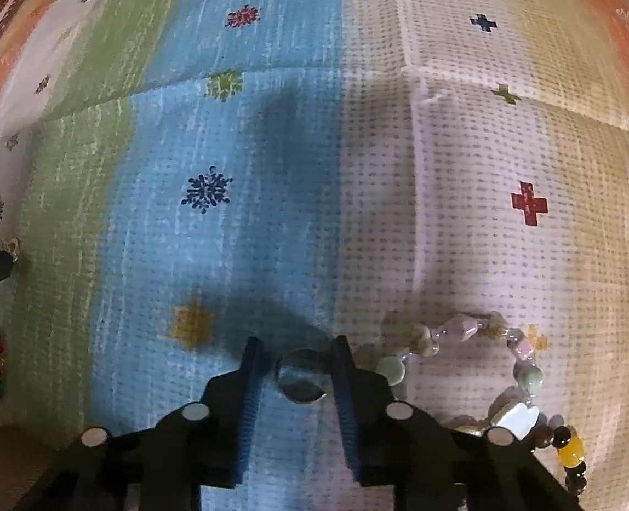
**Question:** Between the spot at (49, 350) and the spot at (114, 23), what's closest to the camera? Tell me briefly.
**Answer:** Pretty sure it's the spot at (49, 350).

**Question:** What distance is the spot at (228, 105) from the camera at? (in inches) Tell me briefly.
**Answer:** Approximately 6.0 inches.

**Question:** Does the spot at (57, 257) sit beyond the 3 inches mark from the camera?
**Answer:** Yes.

